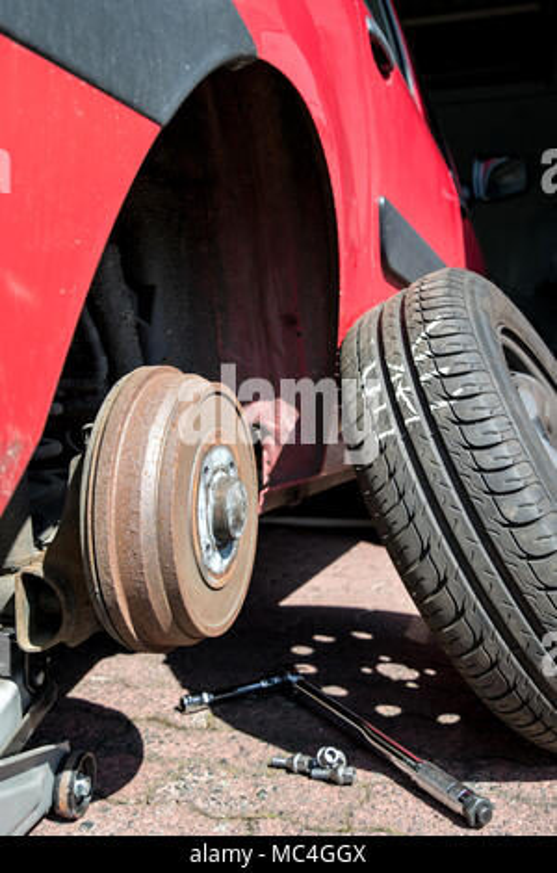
What distance is the rusty brake drum located at (x=169, y=511) from the camera at?
A) 0.29 m B) 0.16 m C) 0.54 m D) 1.00 m
Answer: D)
Tell me how far into the scene the wheel well located at (x=212, y=262) sits, measured from the camera.
A) 0.87 m B) 0.55 m C) 0.35 m D) 1.37 m
Answer: D)
From this vantage point, how far off is the tool on ground located at (x=368, y=736)?
A) 1.29 m B) 0.63 m
Answer: A)
In this picture, how far from the camera is the black plastic trim located at (x=403, y=247)?
A) 1.54 m B) 0.70 m
Answer: A)
